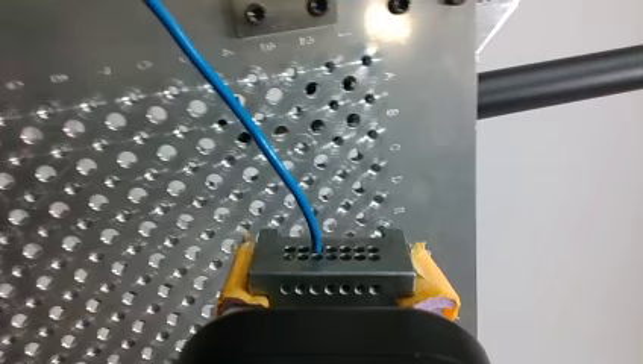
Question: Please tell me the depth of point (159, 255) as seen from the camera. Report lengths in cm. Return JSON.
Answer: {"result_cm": 25.7}

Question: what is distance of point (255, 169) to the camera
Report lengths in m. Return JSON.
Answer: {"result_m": 0.251}

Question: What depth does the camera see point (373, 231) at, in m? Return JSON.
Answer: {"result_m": 0.277}

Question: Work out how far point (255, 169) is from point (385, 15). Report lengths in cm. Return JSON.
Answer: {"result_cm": 10.5}

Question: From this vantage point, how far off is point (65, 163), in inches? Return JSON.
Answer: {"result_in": 9.1}

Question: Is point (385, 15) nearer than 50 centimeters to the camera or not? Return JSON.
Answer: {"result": true}

